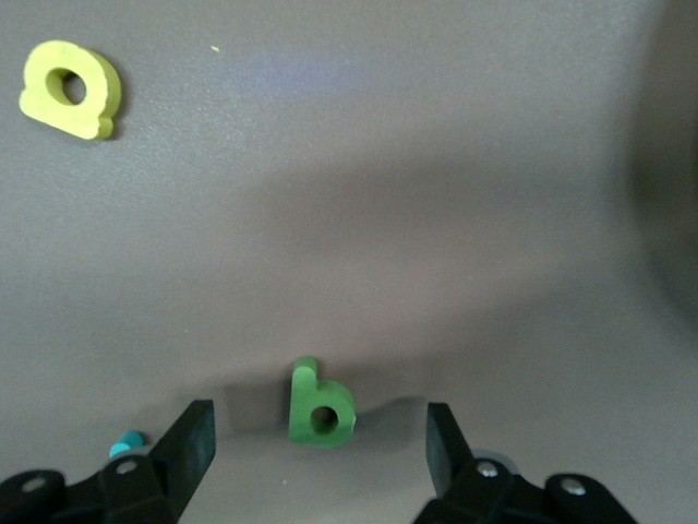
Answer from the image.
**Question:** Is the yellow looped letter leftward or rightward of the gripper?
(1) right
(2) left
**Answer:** 2

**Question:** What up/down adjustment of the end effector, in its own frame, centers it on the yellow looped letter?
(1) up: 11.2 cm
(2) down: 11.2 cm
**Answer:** 1

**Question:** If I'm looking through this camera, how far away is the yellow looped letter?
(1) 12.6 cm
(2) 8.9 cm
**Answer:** 1

